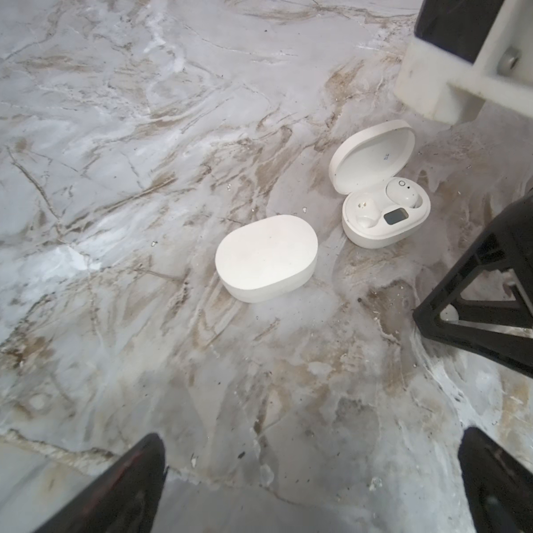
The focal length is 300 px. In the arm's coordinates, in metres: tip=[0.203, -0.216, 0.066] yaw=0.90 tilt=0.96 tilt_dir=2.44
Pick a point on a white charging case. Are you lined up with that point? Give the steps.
White charging case: pixel (374, 154)
Spot straight below the gripper: (303, 454)
Offset right in the image ≈ 0.044 m
Offset up in the image ≈ 0.156 m
Image right, in the arm's axes = (cos(yaw), sin(yaw)) = (cos(0.90), sin(0.90)) = (0.622, 0.783)
Image up, in the arm's axes = (-sin(yaw), cos(yaw)) = (-0.783, 0.622)
Move = offset right · image right + offset up · image up = 0.044 · (0.622, 0.783) + 0.156 · (-0.783, 0.622) = (-0.095, 0.131) m
Goal = tip + move = (0.203, -0.216) + (-0.095, 0.131) = (0.108, -0.085) m
Distance to move = √((-0.095)² + 0.131²) = 0.162 m
Lined up (within 0.02 m)? 0.162 ≥ 0.02, so no
